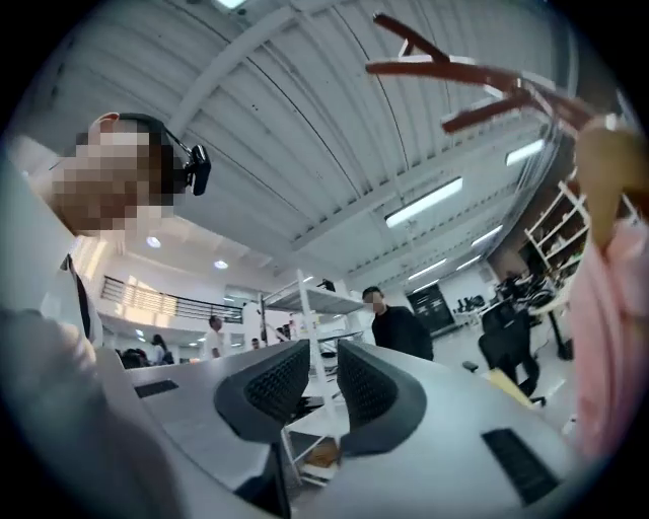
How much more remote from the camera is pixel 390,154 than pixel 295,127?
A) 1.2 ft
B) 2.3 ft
A

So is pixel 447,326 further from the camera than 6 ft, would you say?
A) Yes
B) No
A

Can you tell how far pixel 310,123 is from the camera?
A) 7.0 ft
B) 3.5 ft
B

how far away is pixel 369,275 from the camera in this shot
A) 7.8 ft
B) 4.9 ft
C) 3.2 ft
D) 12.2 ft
D

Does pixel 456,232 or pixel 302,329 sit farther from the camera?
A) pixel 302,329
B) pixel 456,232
B

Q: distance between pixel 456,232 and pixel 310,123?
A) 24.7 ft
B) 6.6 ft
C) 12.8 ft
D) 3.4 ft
C

